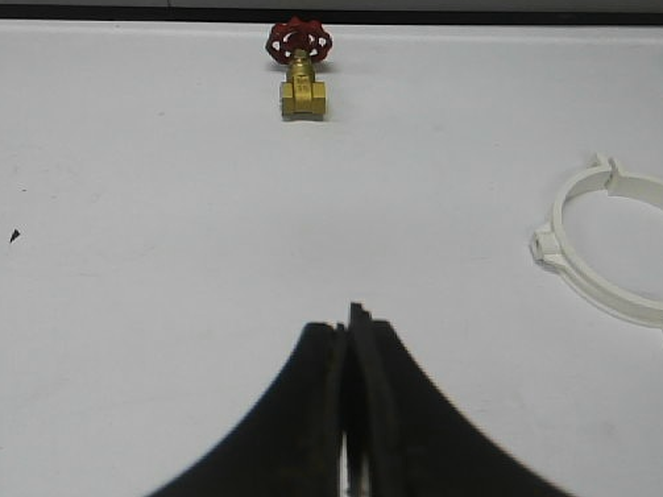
distance from camera to point (40, 409)? Reply in plain English.

35.2 centimeters from the camera.

Compared to point (419, 174), how much farther from the lens is point (626, 25)? Reply in plain English.

It's 13.4 centimeters deeper.

Point (61, 56) is how far from point (127, 405)? Reply in plain English.

30.9 centimeters or so.

Point (236, 117) — depth? Reply in plain English.

Its depth is about 49.3 centimeters.

Does the camera see point (127, 405) at a greater distance than point (257, 164)? Yes or no?

No.

